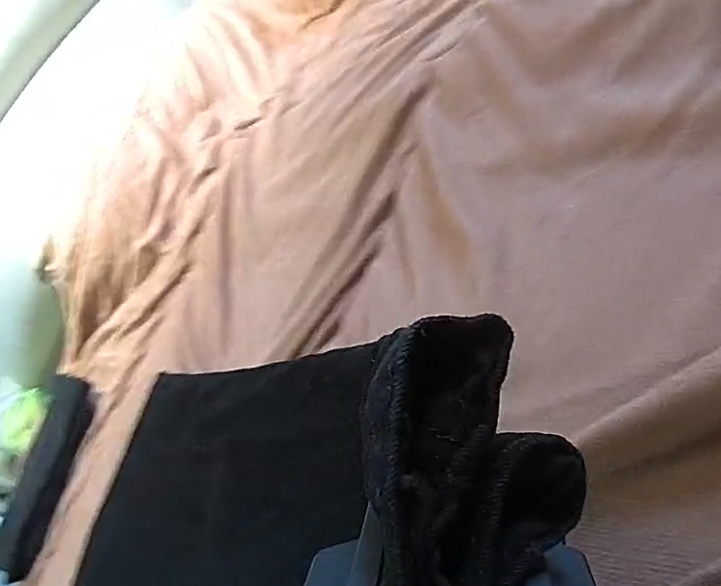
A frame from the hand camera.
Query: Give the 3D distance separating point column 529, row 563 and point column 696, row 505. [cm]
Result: 13.3 cm
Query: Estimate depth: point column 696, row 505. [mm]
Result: 178 mm
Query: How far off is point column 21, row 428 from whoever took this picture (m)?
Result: 0.956 m
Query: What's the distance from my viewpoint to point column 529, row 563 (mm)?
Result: 85 mm
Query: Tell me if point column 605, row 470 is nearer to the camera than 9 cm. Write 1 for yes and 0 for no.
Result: 0
